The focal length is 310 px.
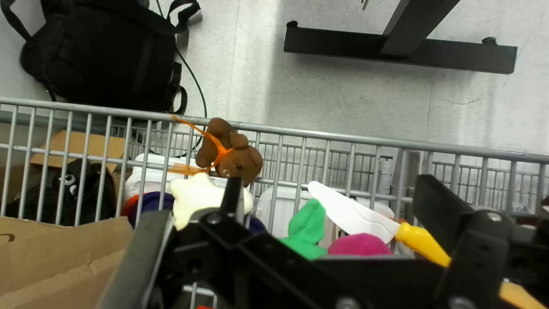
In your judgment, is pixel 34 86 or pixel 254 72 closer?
pixel 34 86

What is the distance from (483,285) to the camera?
0.262 feet

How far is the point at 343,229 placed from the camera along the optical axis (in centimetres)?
25.4

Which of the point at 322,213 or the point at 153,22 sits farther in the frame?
the point at 153,22

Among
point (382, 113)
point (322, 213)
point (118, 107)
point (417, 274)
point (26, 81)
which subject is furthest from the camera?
point (382, 113)

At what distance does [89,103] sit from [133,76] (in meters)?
0.13

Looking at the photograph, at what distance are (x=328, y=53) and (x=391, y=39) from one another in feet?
0.60

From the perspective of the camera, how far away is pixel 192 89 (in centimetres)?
102.7

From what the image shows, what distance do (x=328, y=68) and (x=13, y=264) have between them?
3.008 feet

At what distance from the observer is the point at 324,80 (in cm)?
97.7

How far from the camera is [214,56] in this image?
102.0 cm

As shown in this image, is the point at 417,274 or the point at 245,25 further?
the point at 245,25

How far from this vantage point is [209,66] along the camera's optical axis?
3.348 ft

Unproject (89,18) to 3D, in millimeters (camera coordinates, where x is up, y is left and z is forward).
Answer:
(292, 396, 676)

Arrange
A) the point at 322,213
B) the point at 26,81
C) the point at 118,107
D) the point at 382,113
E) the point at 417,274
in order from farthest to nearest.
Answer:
the point at 382,113
the point at 118,107
the point at 26,81
the point at 322,213
the point at 417,274

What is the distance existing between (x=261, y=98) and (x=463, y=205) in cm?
89.5

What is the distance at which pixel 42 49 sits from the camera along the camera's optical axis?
662mm

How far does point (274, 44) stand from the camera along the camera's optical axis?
3.266 feet

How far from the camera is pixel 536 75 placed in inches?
35.48

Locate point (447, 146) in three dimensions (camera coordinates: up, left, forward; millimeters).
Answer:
(6, -135, 244)

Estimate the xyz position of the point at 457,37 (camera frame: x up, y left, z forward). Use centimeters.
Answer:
(34.7, -54.5, 93.2)

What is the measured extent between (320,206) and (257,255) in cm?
17.1
